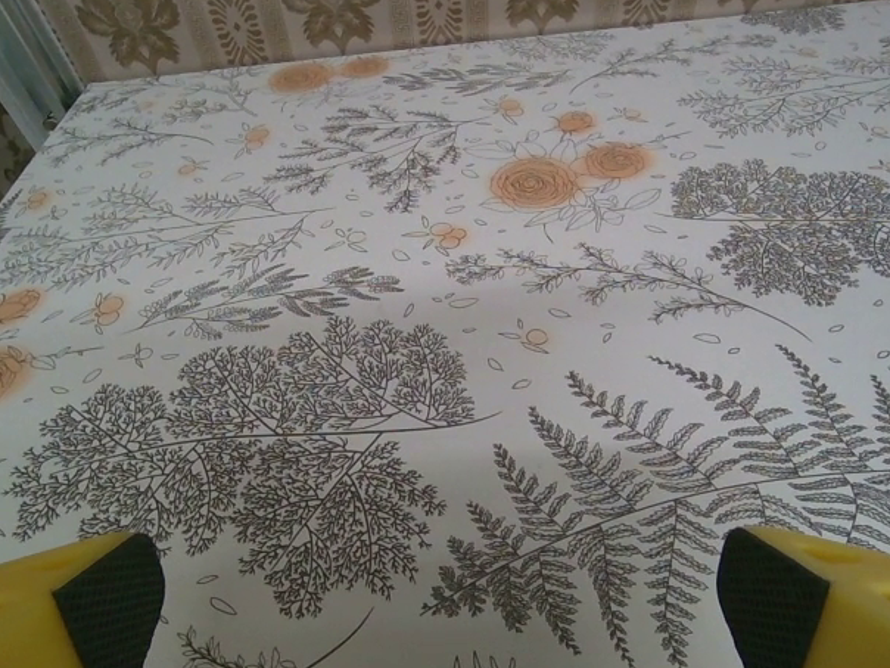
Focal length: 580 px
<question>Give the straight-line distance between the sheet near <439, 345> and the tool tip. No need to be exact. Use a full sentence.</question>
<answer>Distance from the claw tips to the sheet is estimated at 0.12 metres.</answer>
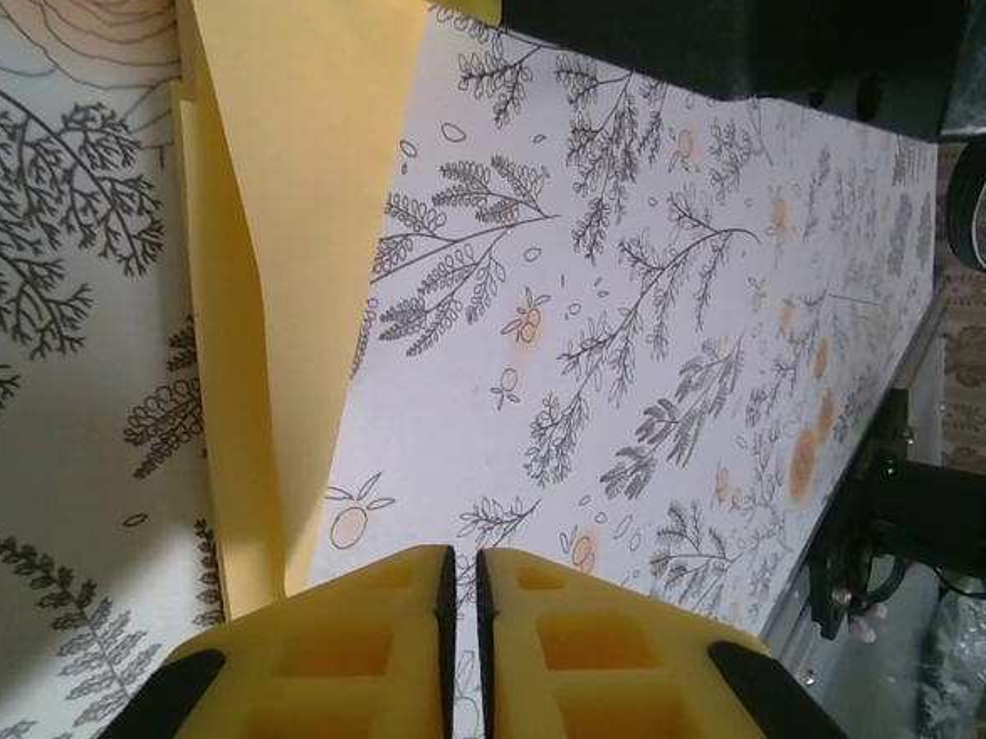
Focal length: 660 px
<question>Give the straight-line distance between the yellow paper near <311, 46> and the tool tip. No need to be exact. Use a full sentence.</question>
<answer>Distance from the claw tips to the yellow paper near <311, 46> is estimated at 0.09 metres.</answer>
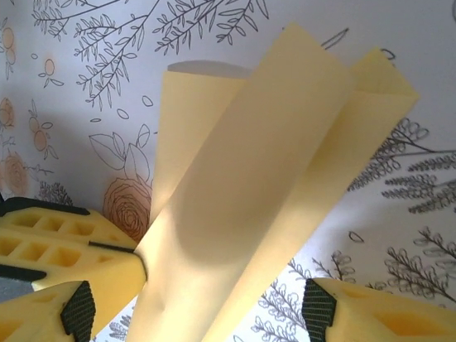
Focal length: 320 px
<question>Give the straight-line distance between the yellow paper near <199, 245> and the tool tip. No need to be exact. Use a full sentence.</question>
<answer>Distance from the claw tips to the yellow paper near <199, 245> is estimated at 0.02 metres.</answer>
